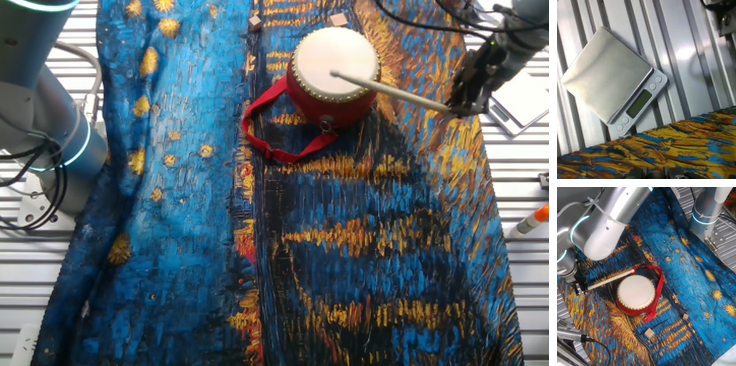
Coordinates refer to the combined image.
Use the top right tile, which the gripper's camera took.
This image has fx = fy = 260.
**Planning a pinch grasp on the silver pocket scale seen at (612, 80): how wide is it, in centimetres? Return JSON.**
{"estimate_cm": 12.3}

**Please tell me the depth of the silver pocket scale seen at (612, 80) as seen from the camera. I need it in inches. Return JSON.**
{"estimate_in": 13.9}

